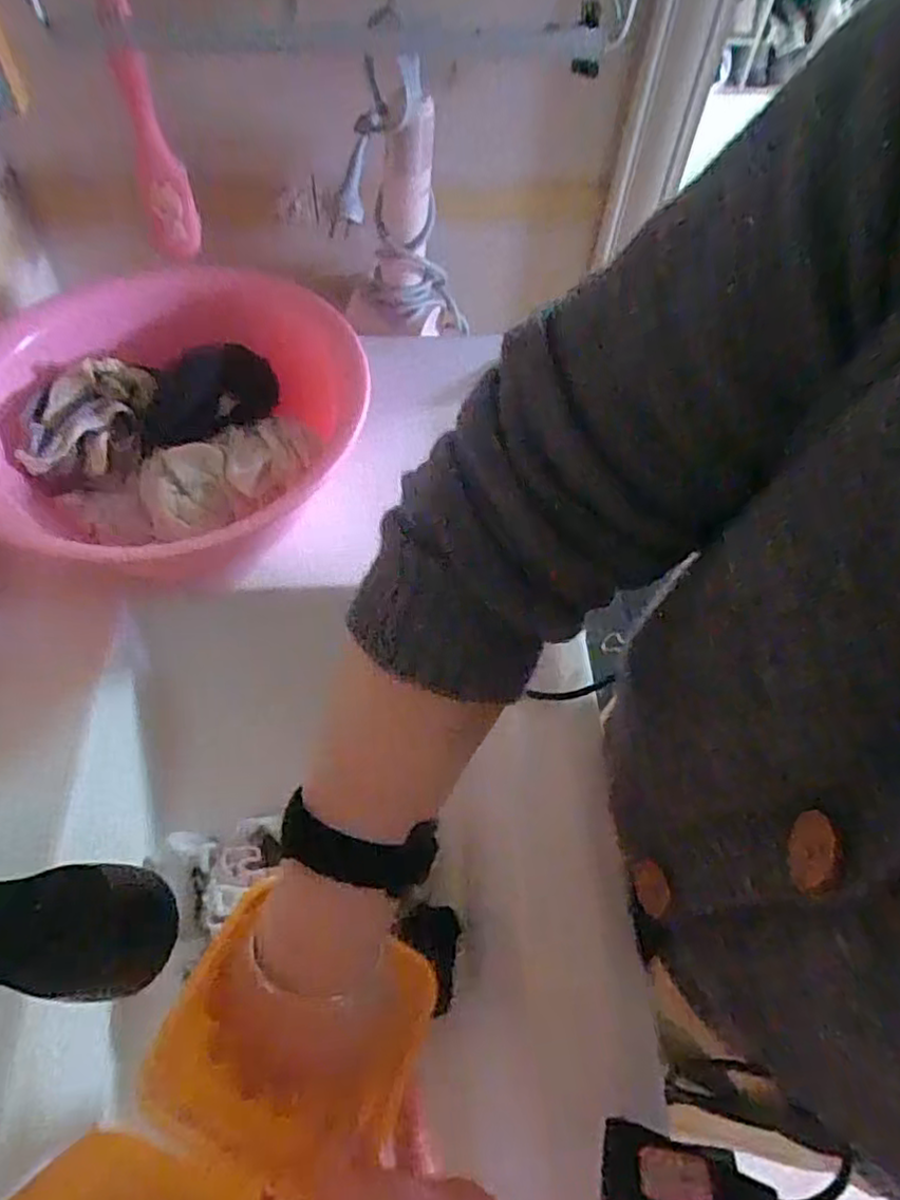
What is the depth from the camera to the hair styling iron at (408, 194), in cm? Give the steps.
Opposite edges: (372, 58), (406, 336)
Actual size across the view ≈ 23.5 cm
Size in the image = √((406 − 372)² + (336 − 58)²) = 280 px
Focal length ≈ 720 px
Distance = focal length × actual size / size in the image = 720 × 23.5 / 280 = 60.4 cm
